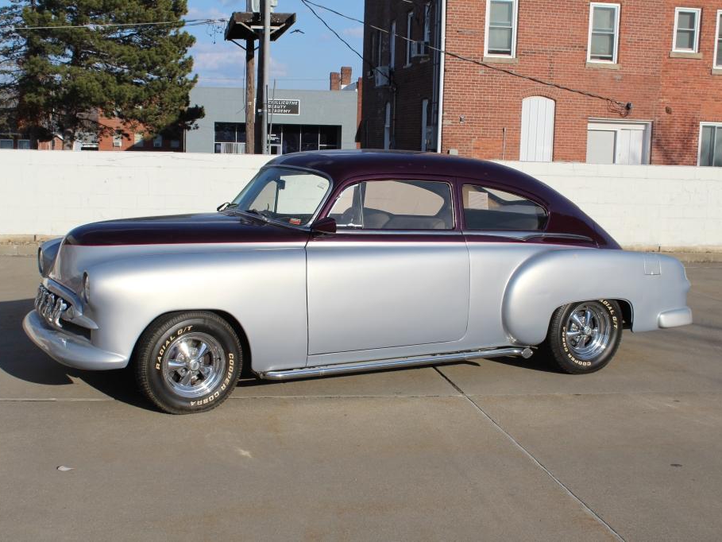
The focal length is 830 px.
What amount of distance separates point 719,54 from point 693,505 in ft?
74.4

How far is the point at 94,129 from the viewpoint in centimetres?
4583

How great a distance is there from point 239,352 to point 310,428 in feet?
2.27

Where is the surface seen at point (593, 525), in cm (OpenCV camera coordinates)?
(114, 125, 412)

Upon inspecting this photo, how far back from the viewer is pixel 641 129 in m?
23.6

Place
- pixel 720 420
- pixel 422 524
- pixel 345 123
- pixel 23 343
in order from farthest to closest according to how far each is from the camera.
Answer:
1. pixel 345 123
2. pixel 23 343
3. pixel 720 420
4. pixel 422 524

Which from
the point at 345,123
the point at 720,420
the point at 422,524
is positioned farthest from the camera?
the point at 345,123

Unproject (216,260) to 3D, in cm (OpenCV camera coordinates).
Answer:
(-94, -7, 539)

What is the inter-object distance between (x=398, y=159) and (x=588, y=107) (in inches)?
701

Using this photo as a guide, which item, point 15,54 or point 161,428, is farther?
point 15,54

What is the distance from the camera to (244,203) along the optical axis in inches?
261

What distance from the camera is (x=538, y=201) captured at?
6.76 metres

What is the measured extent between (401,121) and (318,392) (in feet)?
67.9

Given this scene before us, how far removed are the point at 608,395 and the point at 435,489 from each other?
2408mm

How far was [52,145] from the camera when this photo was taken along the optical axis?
170ft

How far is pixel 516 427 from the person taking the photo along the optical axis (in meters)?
5.55

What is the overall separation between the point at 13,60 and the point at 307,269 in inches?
1662

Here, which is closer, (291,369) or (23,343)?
(291,369)

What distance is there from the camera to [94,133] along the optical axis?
46.5 metres

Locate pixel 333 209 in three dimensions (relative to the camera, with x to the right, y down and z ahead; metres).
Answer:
(-0.20, -0.44, 5.91)

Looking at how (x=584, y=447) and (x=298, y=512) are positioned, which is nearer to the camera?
(x=298, y=512)

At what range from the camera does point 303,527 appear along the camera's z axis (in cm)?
399

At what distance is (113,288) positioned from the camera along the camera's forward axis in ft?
16.7
